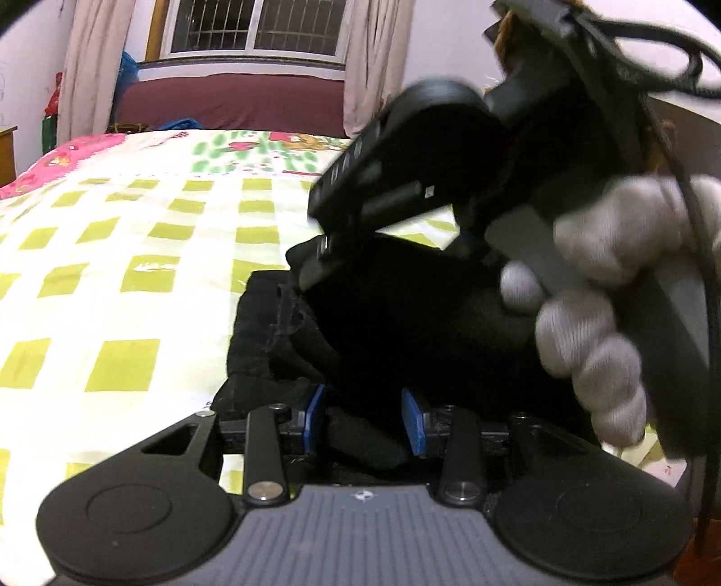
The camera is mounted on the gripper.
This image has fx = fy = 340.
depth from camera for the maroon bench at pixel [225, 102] 1.74 metres.
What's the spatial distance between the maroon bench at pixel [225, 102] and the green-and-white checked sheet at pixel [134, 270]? 2.06 metres.
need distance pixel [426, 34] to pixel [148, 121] 2.01 metres.
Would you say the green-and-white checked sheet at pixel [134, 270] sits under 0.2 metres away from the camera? No.
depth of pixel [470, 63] 1.86 metres.
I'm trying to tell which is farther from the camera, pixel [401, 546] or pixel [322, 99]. Pixel [322, 99].
